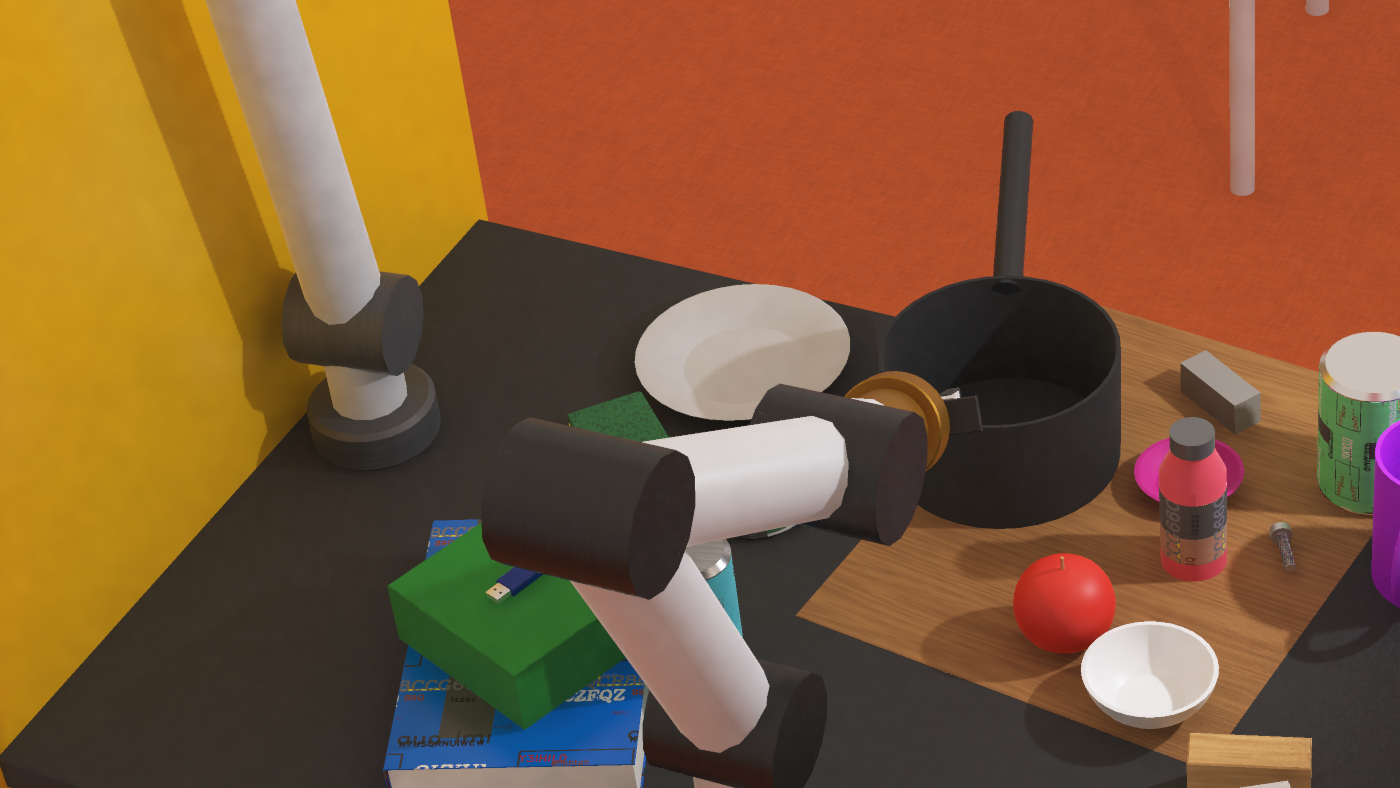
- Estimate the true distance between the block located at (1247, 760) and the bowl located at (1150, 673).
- About 0.13 m.
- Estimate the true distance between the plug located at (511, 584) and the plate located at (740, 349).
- About 0.38 m.
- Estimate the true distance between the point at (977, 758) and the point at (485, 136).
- About 2.00 m.
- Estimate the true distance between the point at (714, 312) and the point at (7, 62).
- About 0.64 m.
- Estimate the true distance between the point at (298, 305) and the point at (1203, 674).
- About 0.70 m.
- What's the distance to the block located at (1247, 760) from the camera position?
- About 2.06 m.
